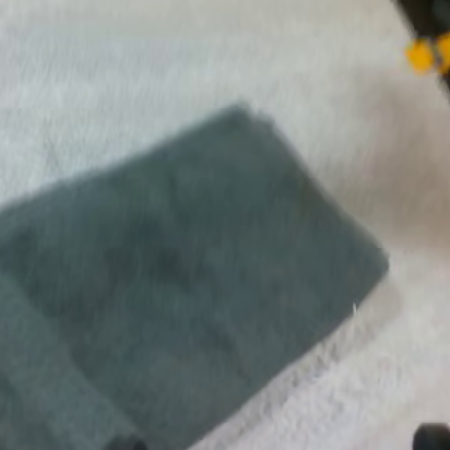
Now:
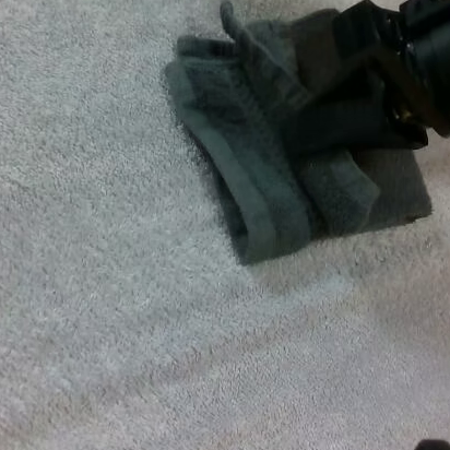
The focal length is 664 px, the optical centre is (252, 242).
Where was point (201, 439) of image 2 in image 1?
out of view
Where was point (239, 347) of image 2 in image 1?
out of view
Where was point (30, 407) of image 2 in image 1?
out of view
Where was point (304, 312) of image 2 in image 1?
out of view
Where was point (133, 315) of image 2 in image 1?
out of view
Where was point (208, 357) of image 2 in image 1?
out of view
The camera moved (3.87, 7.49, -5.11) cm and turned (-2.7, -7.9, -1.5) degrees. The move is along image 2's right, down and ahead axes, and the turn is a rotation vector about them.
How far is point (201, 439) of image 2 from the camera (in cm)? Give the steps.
In image 1: out of view, so can't triangulate
Estimated depth: about 30.3 cm
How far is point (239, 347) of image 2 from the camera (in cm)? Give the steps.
In image 1: out of view, so can't triangulate
Estimated depth: about 32.8 cm
